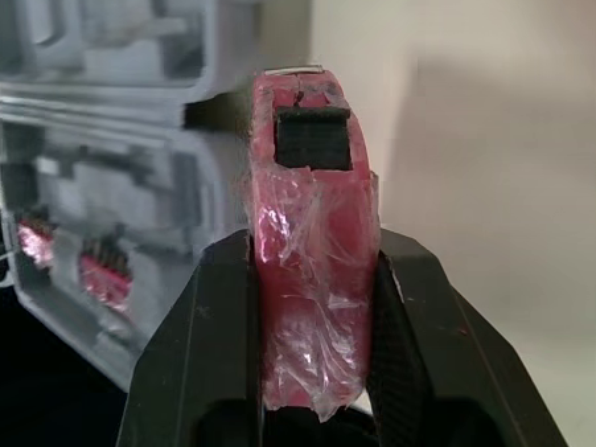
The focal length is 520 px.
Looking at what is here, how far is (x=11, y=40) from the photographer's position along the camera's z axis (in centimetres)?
25.8

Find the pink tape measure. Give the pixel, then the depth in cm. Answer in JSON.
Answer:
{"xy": [309, 164], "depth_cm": 7.5}

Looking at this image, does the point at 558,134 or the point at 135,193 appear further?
the point at 135,193

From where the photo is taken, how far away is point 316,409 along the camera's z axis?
0.080 meters

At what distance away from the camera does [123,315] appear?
229mm

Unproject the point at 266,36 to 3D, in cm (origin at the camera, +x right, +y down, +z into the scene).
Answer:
(-0.9, -5.4, 14.6)

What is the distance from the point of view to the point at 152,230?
7.92 inches

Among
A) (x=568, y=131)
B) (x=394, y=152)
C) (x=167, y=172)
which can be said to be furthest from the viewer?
(x=167, y=172)

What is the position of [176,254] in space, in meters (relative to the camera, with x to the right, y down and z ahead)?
(-0.047, 0.012, 0.196)

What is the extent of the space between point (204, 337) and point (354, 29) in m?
0.095

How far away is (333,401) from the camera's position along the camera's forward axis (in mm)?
80

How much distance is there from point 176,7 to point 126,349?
15.6 centimetres

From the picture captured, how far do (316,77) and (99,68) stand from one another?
125mm

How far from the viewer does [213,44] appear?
0.141 m

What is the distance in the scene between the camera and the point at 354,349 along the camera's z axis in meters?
0.078

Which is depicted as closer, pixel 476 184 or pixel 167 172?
pixel 476 184

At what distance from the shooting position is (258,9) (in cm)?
14.3

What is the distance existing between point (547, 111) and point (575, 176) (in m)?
0.014
